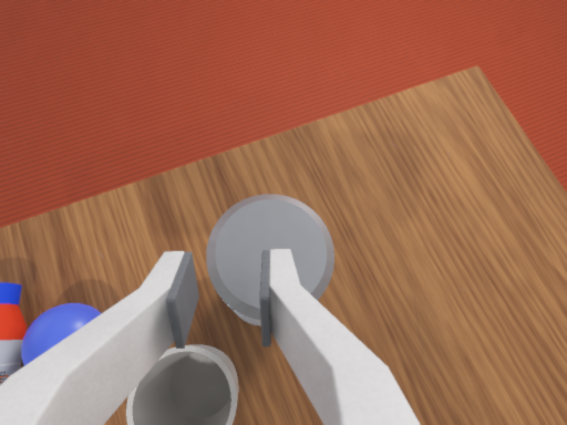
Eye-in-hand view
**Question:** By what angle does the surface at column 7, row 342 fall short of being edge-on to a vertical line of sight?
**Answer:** 23 degrees

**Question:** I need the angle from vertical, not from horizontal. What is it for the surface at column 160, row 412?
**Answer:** 3 degrees

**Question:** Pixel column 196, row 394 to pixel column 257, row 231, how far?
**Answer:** 6.1 inches

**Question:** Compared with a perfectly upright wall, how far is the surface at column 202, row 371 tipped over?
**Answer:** 90 degrees

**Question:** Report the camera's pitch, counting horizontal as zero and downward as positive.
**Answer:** 71 degrees

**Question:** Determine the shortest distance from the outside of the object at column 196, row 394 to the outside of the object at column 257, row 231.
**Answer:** 0.9 inches

